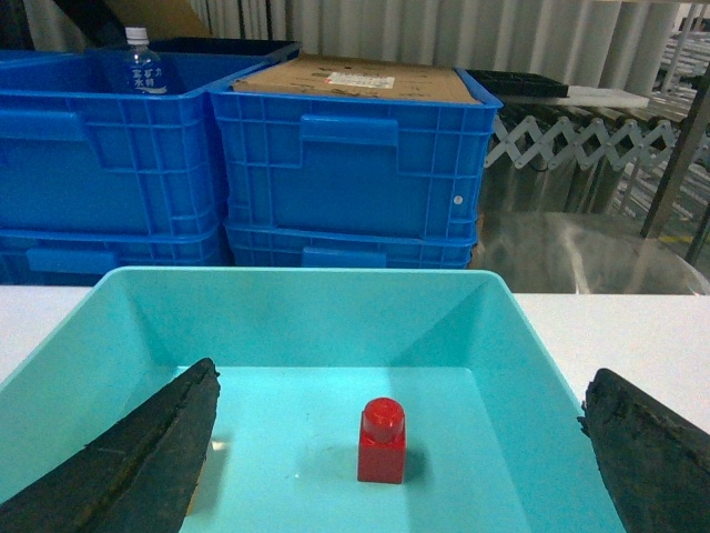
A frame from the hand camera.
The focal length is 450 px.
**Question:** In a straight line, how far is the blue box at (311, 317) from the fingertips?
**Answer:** 28.4cm

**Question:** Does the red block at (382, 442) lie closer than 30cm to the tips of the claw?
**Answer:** Yes

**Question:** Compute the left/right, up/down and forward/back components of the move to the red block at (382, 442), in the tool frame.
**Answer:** 0.3cm to the right, then 16.3cm down, then 11.7cm forward

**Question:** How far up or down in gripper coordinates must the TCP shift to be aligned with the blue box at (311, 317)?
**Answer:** 15.0cm down

